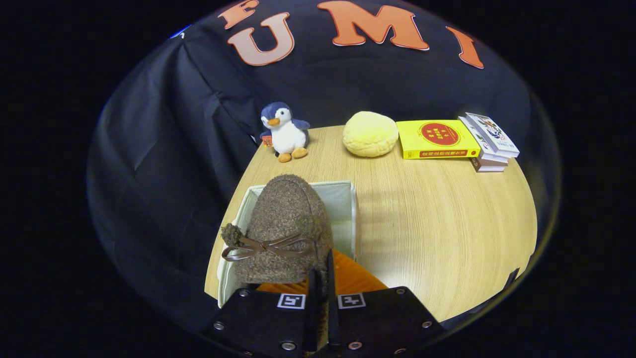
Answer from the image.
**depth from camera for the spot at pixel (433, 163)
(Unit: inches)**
Around 15.7 inches

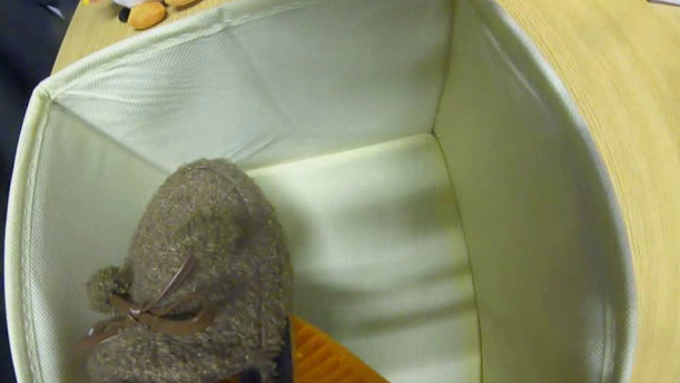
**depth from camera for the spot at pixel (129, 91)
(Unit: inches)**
Around 5.9 inches

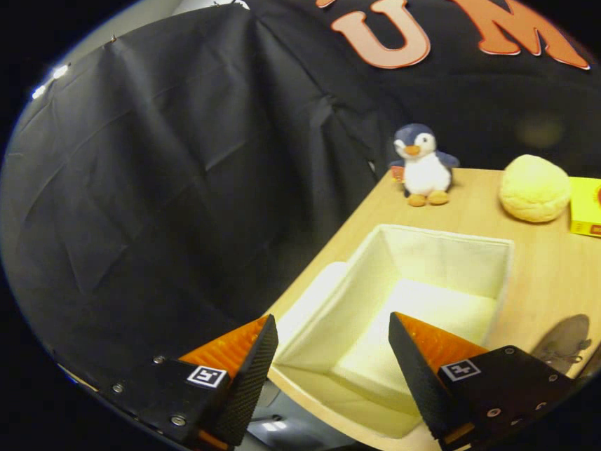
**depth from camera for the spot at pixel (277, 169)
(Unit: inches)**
Around 31.3 inches

